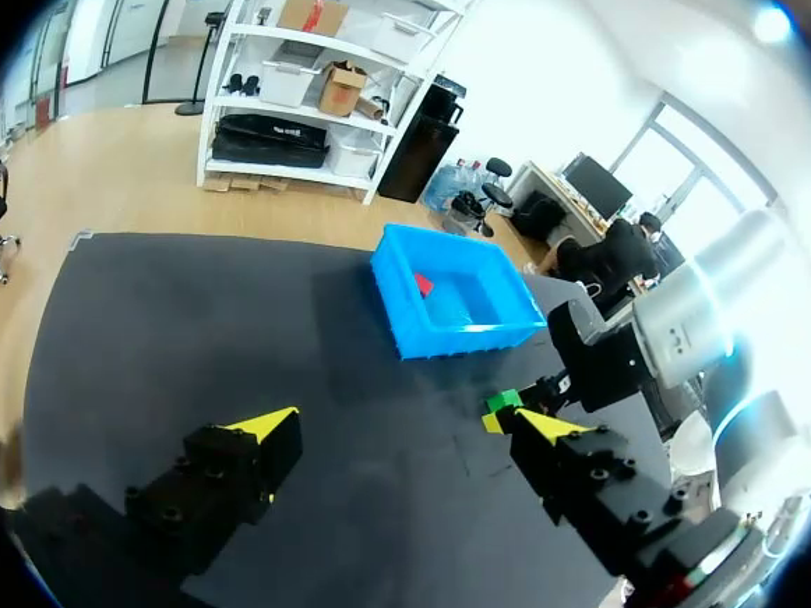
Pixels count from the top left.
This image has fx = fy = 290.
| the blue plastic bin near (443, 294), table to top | 2.9 inches. |
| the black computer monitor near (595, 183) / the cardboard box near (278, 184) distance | 98.2 inches. |
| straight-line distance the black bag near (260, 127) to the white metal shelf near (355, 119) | 22.5 inches. |
